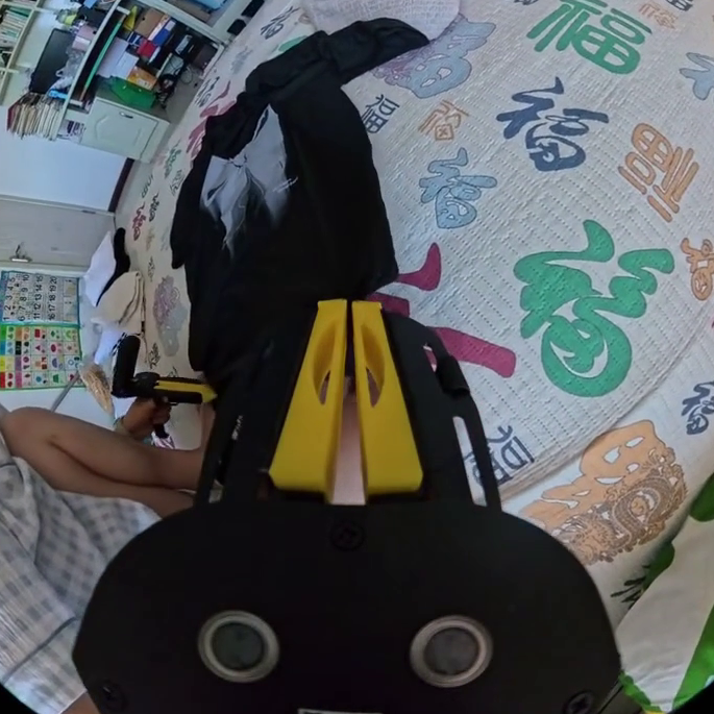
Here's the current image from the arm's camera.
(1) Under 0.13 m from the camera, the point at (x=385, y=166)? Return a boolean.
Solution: false
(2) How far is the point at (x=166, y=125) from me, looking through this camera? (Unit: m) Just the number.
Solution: 1.509
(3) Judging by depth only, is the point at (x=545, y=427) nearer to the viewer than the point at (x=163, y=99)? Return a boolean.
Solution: true
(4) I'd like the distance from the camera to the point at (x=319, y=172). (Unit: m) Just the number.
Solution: 0.329
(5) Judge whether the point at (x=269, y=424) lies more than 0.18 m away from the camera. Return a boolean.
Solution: false
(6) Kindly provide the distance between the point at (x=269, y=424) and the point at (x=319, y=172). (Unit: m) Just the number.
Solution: 0.363
